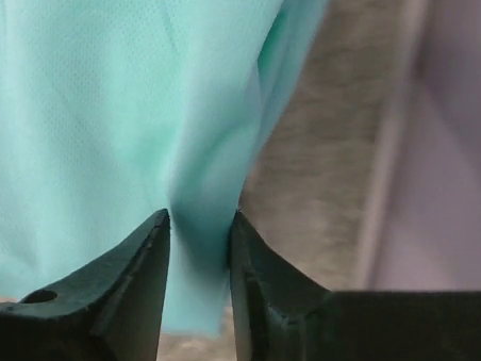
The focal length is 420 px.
how far till the fingertips are even with the cloth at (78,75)
Use inches. Digits only. Answer: 1.3
Should the TCP slide left or right to align with the cloth? Answer: left
